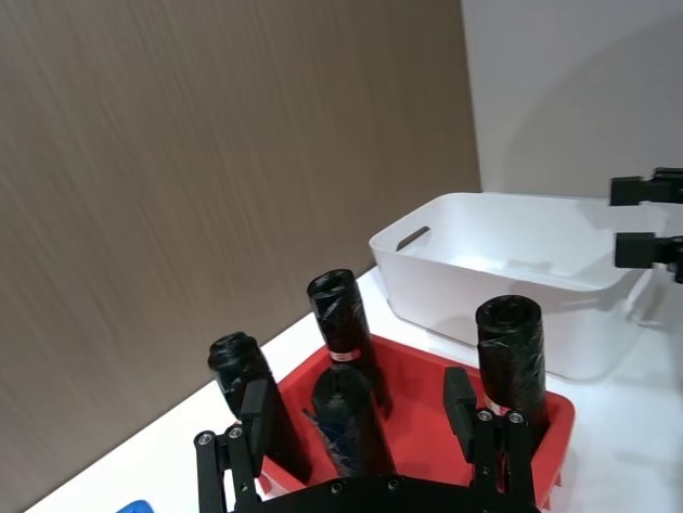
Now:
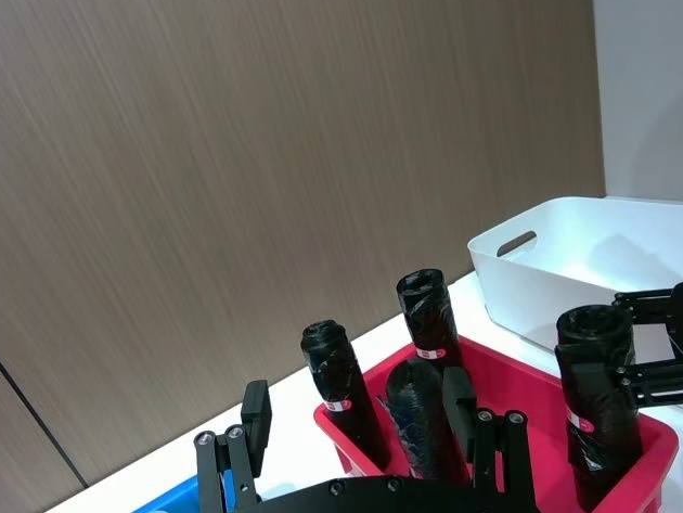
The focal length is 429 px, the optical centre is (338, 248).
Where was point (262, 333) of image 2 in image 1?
[157, 353]
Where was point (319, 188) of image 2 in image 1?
[213, 189]
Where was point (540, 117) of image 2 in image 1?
[425, 118]
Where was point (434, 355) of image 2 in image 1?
[349, 357]
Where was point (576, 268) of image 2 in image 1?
[466, 259]
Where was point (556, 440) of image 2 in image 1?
hidden
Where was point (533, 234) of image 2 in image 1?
[427, 229]
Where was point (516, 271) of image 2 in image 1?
[418, 265]
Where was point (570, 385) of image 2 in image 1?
[491, 376]
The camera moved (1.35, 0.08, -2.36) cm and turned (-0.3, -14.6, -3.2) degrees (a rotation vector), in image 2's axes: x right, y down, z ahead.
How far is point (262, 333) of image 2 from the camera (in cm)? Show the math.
Same point in image 1: (157, 353)
Lens distortion: small
Without the rotation = (157, 353) rotated by (0.3, 14.6, 3.2) degrees = (271, 337)
Shift in x = 271 − 262 = 9 px, too small to triangulate
Depth ≈ 57.9 cm
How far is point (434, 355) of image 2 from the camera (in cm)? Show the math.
Same point in image 1: (349, 357)
Lens distortion: small
Without the rotation = (349, 357) rotated by (0.3, 14.6, 3.2) degrees = (455, 362)
Shift in x = 455 − 434 = 21 px
Pixels from centre = 455 − 338 = 117 px
Depth = (focal length × move right − pixels from centre × move ahead) / shift = (429 × 1.35 − 117 × (-2.36)) / 21 = (579.15 − (-276.12)) / 21 = 855.27 / 21 = 40.7 cm
